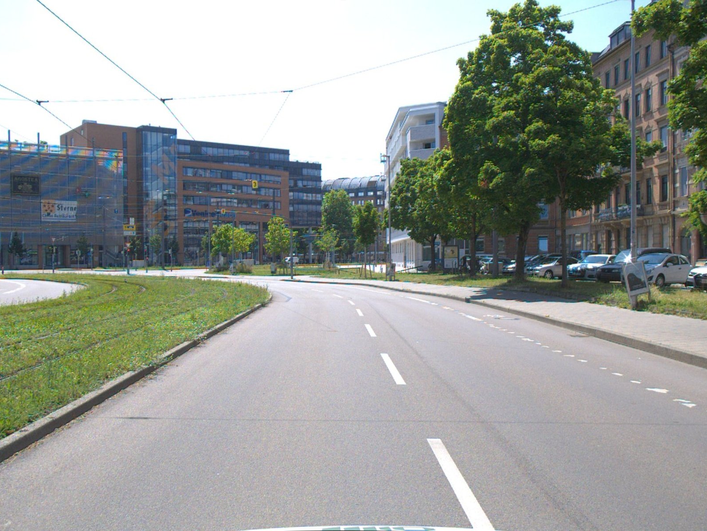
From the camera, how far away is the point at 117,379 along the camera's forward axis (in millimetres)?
8686

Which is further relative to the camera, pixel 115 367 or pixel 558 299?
pixel 558 299

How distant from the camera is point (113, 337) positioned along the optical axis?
13612mm

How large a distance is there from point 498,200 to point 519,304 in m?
9.70

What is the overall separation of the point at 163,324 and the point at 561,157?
18307 mm

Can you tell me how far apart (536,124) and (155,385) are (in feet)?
73.6

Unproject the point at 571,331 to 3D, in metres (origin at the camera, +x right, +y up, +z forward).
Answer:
(5.24, -1.52, 17.31)

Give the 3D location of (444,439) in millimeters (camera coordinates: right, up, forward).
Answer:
(828, -1502, 6509)

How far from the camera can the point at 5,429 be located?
5956 millimetres

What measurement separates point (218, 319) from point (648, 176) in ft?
161

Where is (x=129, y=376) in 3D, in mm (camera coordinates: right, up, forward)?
(-2795, -1315, 8847)

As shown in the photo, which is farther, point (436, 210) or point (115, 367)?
point (436, 210)

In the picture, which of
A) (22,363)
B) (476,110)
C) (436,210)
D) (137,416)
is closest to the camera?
(137,416)

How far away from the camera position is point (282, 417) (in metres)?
7.22

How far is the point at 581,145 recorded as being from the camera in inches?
1039

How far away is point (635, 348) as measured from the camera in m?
14.1

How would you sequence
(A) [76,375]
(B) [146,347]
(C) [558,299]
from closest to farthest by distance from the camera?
(A) [76,375] → (B) [146,347] → (C) [558,299]

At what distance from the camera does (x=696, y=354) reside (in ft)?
38.8

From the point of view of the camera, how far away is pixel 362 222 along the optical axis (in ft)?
194

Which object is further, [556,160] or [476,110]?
[476,110]

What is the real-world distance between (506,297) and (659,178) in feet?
104

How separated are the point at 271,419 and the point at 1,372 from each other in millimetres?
4308

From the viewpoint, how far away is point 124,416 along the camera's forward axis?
710 centimetres
